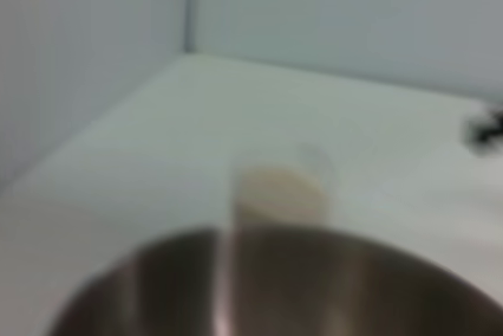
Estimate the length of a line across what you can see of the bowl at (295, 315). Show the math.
Physical size ≈ 20.0 cm
Edge pixels: (69, 304), (496, 304)
Size in pixels = 496 − 69 = 427 px
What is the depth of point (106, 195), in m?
0.58
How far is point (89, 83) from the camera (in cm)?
67.5
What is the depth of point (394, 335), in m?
0.38
